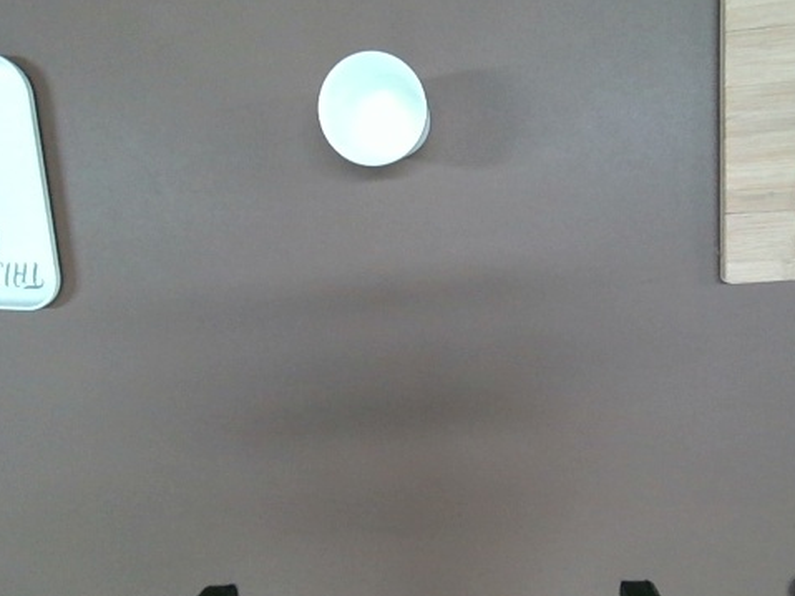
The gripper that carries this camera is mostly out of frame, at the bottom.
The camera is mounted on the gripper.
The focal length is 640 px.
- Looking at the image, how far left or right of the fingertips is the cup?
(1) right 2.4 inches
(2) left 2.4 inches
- 2
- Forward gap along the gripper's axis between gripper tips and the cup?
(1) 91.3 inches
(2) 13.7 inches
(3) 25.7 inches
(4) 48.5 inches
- 2
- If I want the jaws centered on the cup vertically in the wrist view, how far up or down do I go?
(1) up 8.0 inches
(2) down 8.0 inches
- 1
